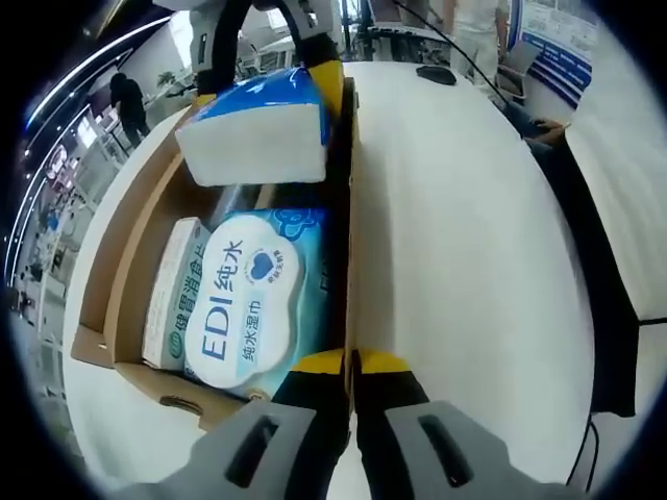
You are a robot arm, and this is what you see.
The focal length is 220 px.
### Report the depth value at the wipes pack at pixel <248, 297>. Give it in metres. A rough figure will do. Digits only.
0.11

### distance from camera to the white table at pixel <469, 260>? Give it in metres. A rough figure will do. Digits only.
0.18

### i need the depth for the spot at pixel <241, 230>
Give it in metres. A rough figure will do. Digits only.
0.13

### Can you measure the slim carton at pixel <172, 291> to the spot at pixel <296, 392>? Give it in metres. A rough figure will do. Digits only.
0.12

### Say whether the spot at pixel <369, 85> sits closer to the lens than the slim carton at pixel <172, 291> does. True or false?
False

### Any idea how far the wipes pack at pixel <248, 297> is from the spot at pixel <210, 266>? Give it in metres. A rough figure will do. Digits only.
0.04

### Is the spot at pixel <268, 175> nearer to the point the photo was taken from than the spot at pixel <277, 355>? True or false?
False

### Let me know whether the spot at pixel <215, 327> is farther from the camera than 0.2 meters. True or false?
False

